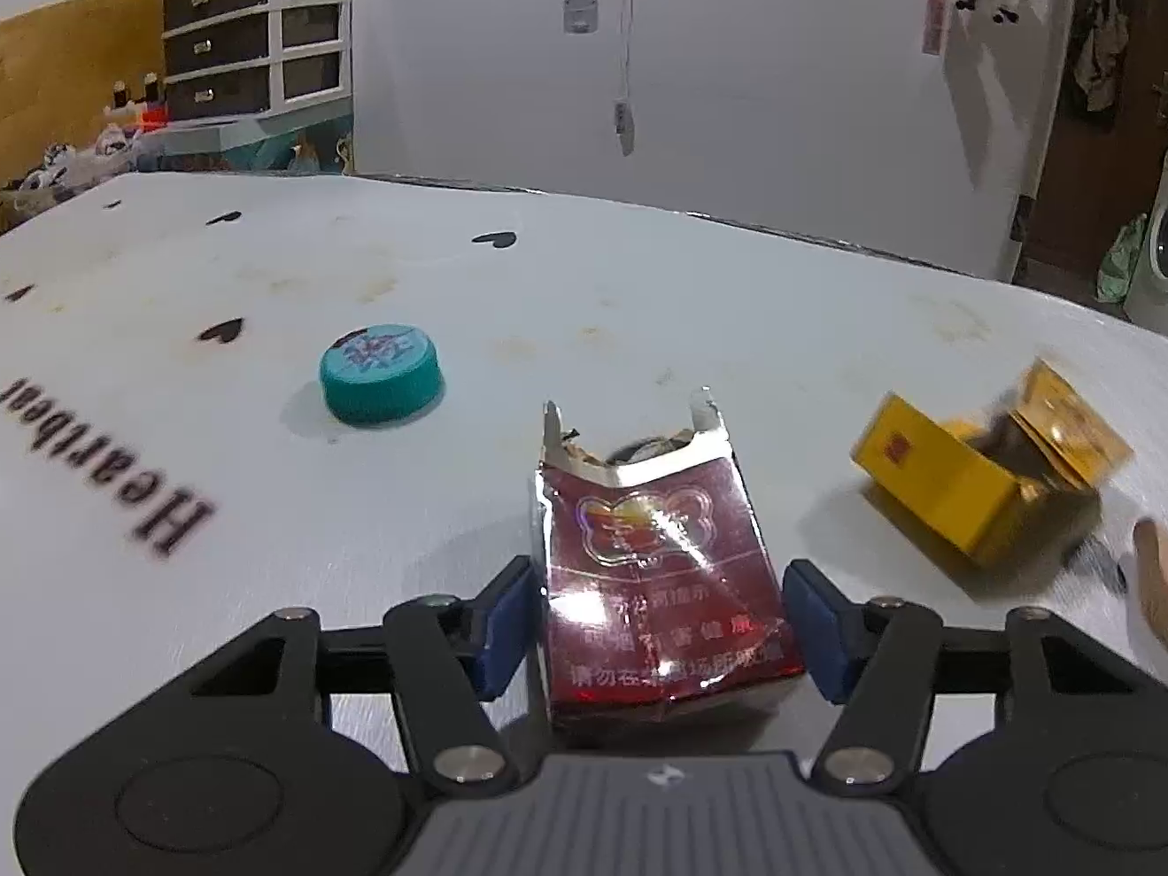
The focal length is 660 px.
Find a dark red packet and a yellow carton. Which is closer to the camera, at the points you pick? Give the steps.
Dark red packet: at (662, 589), depth ≈ 13.4 cm
Yellow carton: at (1021, 476), depth ≈ 17.6 cm
Compare the depths: 13.4 < 17.6
Closer to the camera: dark red packet
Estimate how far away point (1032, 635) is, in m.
0.085
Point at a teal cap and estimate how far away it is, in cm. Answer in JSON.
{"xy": [377, 373], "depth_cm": 22.9}
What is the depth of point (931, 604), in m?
0.176
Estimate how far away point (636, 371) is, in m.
0.271
